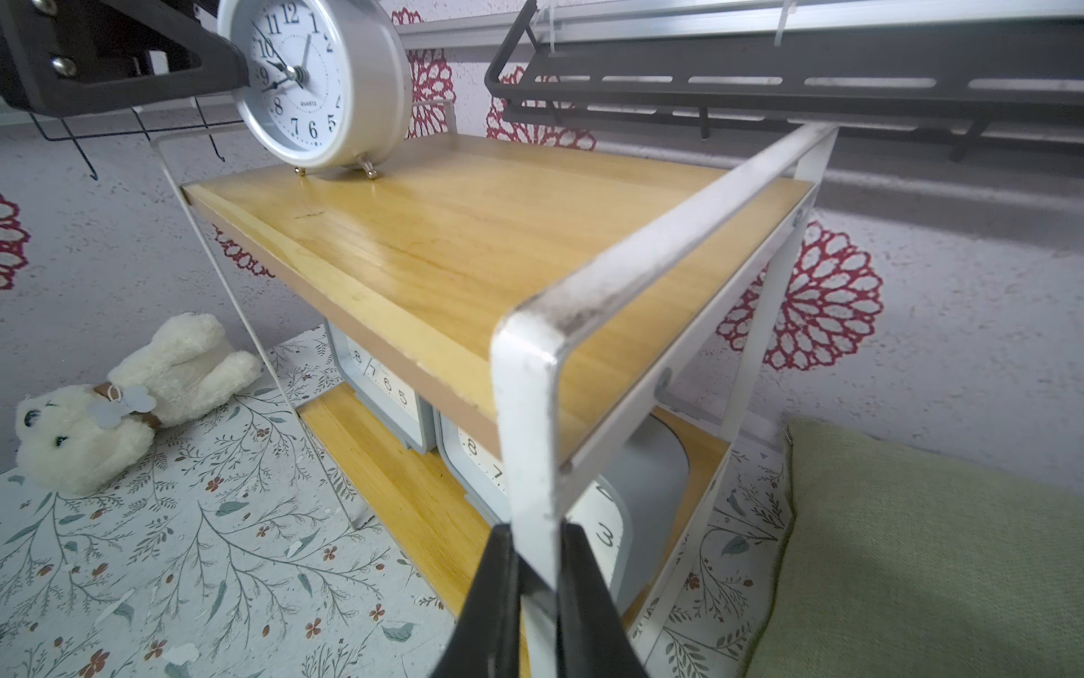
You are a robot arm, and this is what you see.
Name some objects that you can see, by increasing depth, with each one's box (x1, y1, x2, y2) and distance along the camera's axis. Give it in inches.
1. white round alarm clock: [217, 0, 411, 168], 7.7 in
2. green pillow: [744, 420, 1084, 678], 9.8 in
3. gray square clock: [325, 321, 436, 454], 10.9 in

